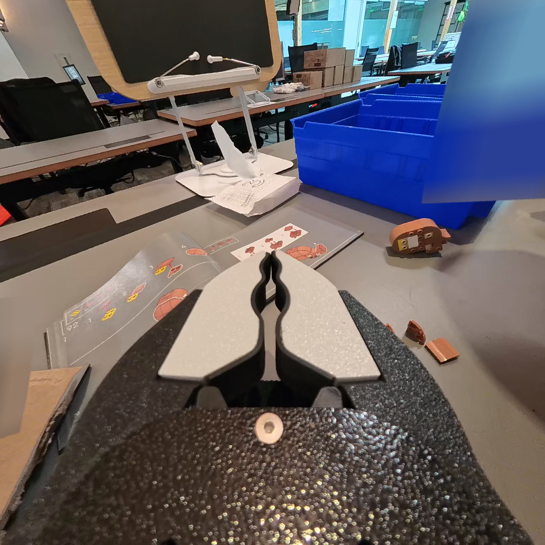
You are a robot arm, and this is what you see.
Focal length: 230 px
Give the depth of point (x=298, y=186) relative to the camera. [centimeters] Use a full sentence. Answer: Point (x=298, y=186) appears at a camera distance of 38.8 centimeters.
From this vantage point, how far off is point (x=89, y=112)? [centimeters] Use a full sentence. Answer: In camera coordinates, point (x=89, y=112) has a depth of 191.4 centimeters.
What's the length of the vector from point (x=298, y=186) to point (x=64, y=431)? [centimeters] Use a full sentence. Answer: Going straight from point (x=298, y=186) to point (x=64, y=431) covers 39.1 centimeters.
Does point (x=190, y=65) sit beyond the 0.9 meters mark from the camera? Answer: No
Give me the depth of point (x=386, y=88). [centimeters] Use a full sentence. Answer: The distance from the camera to point (x=386, y=88) is 69.0 centimeters.
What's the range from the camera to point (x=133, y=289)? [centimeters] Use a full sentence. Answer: The depth of point (x=133, y=289) is 22.3 centimeters.
